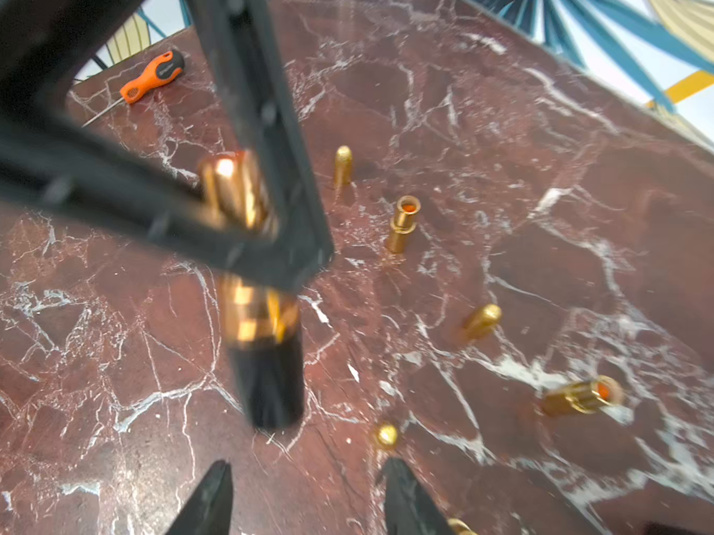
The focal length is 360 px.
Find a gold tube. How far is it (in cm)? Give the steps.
Location: (583, 397)
Edge pixels: (542, 411), (621, 386)
Span in pixels = sqrt((621 - 542)^2 + (411 - 386)^2) = 83 px
Actual span ≈ 5.6 cm
Depth = focal length * actual span / span in pixels = 360 * 5.6 / 83 = 24.3 cm
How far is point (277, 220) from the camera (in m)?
0.072
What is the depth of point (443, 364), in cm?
28.5
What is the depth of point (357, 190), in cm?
35.8
